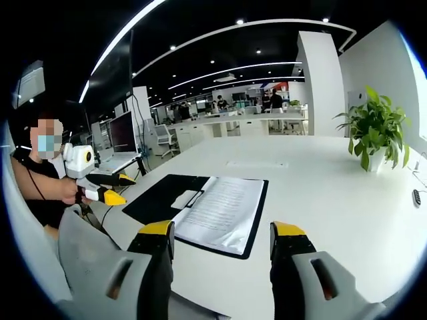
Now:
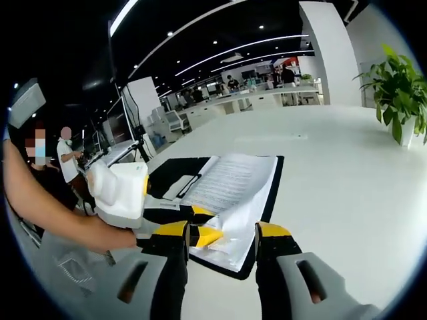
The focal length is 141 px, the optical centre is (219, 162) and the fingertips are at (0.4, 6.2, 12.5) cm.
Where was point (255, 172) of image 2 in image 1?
[247, 191]
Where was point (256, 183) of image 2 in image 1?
[248, 199]
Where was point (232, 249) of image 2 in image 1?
[235, 239]
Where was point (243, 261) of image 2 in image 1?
[244, 246]
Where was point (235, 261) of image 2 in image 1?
[238, 246]
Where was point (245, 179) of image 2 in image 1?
[239, 196]
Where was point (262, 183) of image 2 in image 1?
[253, 199]
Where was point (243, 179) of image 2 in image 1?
[238, 195]
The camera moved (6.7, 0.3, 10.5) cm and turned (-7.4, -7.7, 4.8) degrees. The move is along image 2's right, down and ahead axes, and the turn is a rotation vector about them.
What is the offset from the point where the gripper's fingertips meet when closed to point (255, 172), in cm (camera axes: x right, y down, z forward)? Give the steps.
In image 1: (247, 191)
Lens distortion: small
Corrected for the turn = (247, 191) rotated by (7.4, 7.7, -4.8) degrees = (268, 170)
Disparity in x = 268 - 255 = 13 px
Pixels from centre = 268 - 219 = 49 px
Depth = (focal length × move right - pixels from centre × move ahead) / disparity = (141 × 6.7 - 49 × 10.5) / 13 = (944.7 - 514.5) / 13 = 430.2 / 13 = 33.1 cm
Right of the camera = (x - centre x) × depth / focal length = (255 - 219) × 33.1 / 141 = 8.5 cm
Down from the camera = (y - centre y) × depth / focal length = (172 - 162) × 33.1 / 141 = 2.3 cm
Offset = (right, down, depth) - fingertips = (8.5, 2.3, 33.1) - (0.4, 6.2, 12.5) = (8.1, -3.9, 20.6) cm
If I closed now, would that point be between the fingertips? no
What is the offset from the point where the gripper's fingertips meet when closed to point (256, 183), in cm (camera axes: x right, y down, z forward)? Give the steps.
In image 1: (248, 199)
Lens distortion: small
Corrected for the turn = (248, 199) rotated by (7.4, 7.7, -4.8) degrees = (270, 178)
Disparity in x = 270 - 256 = 14 px
Pixels from centre = 270 - 219 = 51 px
Depth = (focal length × move right - pixels from centre × move ahead) / disparity = (141 × 6.7 - 51 × 10.5) / 14 = (944.7 - 535.5) / 14 = 409.2 / 14 = 29.2 cm
Right of the camera ≈ 7.9 cm
Down from the camera ≈ 4.4 cm
Offset = (right, down, depth) - fingertips = (7.9, 4.4, 29.2) - (0.4, 6.2, 12.5) = (7.5, -1.8, 16.7) cm
If I closed now, would that point be between the fingertips? no
